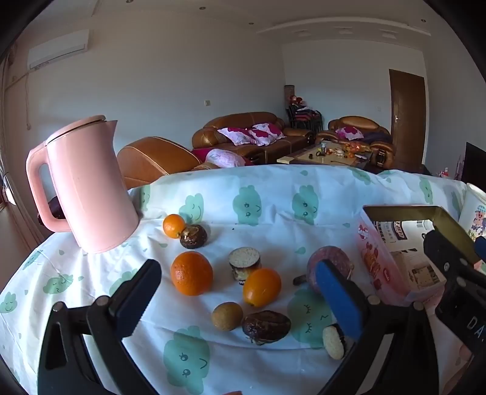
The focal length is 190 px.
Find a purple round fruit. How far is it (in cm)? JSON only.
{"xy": [338, 256], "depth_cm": 14.6}
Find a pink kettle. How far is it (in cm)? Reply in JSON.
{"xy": [87, 185], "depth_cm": 21.3}
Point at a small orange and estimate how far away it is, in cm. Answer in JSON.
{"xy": [173, 225], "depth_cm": 26.0}
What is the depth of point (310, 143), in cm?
322.2
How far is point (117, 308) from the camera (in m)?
0.056
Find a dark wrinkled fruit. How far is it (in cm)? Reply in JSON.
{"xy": [193, 236], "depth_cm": 24.2}
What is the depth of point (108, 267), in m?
0.214
